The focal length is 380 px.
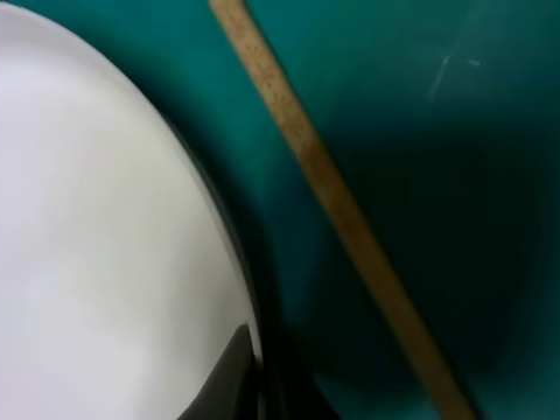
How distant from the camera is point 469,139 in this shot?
8.0cm

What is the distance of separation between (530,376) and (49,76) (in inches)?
5.92

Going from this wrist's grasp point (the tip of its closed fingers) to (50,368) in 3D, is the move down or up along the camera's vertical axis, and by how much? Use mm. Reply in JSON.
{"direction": "down", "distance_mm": 23}

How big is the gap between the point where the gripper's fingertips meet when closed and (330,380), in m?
0.021

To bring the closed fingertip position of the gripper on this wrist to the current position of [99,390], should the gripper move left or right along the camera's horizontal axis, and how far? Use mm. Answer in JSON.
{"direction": "left", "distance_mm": 56}

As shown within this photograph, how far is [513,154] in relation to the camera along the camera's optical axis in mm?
78

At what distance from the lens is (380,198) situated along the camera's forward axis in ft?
0.288

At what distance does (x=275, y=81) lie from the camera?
0.091 m

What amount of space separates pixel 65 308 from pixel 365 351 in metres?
0.101

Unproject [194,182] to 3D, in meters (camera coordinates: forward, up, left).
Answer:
(0.100, 0.007, 0.023)

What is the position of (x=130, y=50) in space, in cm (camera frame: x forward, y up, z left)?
(10.4, 4.5, 4.2)

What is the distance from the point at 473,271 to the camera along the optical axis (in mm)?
84

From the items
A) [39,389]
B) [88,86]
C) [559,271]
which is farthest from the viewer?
[39,389]

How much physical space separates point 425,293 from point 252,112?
2.34 inches

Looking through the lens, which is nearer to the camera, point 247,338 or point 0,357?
point 247,338

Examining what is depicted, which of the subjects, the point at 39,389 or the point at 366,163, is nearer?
the point at 366,163

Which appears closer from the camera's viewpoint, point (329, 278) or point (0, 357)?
point (329, 278)

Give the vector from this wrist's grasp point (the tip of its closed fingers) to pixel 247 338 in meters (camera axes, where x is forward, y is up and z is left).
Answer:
(-0.010, 0.006, 0.002)

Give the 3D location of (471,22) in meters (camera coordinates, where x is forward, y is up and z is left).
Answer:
(0.077, 0.038, -0.038)

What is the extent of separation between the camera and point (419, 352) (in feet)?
0.294

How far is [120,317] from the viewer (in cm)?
12.0

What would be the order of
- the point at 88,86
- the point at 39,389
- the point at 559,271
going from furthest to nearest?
the point at 39,389 > the point at 88,86 > the point at 559,271

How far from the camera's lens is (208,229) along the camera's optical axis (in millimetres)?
101

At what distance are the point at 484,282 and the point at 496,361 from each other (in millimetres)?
18

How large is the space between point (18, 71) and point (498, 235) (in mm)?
145

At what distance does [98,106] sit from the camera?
0.110 metres

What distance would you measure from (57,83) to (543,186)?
131 millimetres
